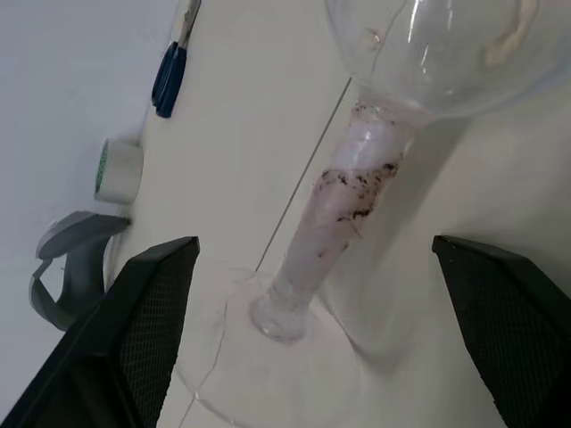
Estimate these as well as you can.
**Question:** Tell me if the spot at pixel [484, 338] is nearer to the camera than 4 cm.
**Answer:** No.

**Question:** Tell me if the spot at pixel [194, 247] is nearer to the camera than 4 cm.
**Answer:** No.

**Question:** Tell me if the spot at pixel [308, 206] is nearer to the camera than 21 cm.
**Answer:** Yes.

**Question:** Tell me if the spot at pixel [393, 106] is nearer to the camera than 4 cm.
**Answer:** No.

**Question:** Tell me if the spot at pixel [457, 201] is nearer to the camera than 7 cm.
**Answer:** No.

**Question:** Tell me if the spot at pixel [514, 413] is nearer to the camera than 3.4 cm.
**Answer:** No.

